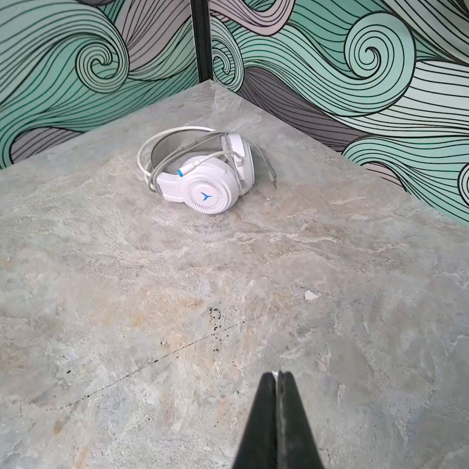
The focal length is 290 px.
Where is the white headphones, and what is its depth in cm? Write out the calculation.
Location: (208, 182)
Edges: (152, 191), (250, 142)
Apparent size = √((250 - 152)² + (191 - 142)²) = 110 px
Real size ≈ 18.1 cm
Distance = focal length · real size / apparent size = 290 · 18.1 / 110 = 47.7 cm
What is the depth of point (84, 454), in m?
0.30
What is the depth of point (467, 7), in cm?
41.1
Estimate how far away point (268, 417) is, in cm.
7.4
